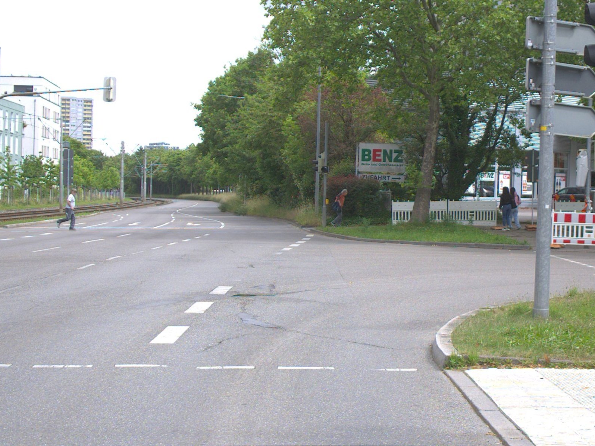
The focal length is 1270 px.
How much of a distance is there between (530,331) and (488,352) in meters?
1.41

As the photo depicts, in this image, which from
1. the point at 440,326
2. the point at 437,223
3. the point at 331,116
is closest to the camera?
the point at 440,326

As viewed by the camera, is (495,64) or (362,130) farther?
(362,130)

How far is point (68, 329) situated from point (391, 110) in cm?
3561

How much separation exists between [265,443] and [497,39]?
34334mm

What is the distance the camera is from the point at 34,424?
8.50m

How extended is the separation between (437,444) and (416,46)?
43985 millimetres

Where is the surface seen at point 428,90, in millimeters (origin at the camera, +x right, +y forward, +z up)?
(4751, 46056, 4787)

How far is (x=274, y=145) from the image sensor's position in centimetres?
7185

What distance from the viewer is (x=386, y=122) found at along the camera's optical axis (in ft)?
173

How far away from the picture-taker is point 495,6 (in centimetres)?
3875

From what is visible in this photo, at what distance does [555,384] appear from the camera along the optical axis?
405 inches

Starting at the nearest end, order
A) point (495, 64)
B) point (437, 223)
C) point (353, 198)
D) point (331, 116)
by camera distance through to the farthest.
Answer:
point (495, 64) → point (437, 223) → point (353, 198) → point (331, 116)

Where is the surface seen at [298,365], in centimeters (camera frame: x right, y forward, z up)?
(1, 1141, -127)

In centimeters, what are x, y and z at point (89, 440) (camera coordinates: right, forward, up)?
(-129, 794, -134)

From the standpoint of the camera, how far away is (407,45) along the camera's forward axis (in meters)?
45.5

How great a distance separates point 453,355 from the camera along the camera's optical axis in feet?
36.8

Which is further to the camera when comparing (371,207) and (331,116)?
(331,116)

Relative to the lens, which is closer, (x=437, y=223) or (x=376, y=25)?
(x=376, y=25)

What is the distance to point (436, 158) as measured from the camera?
4639 cm

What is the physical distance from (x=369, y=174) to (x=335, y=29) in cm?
1058

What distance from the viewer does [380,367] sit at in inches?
447

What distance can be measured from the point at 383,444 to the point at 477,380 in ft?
8.84
